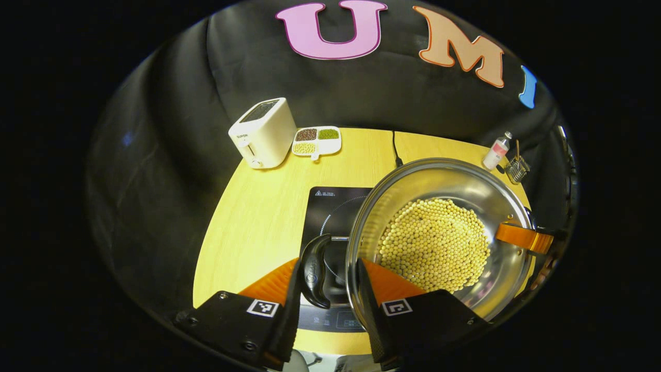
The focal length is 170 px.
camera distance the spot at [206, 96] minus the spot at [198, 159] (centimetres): -10.1
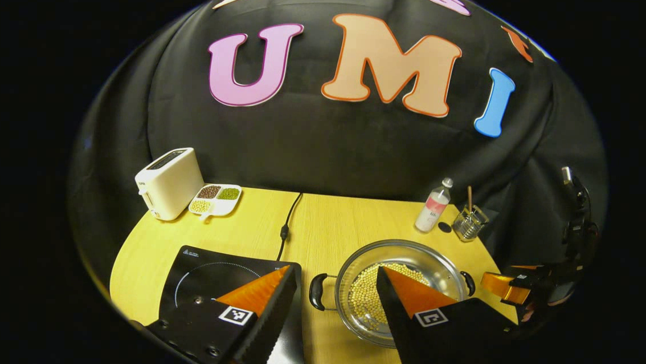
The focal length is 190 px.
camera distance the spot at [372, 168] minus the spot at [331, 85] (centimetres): 14.7
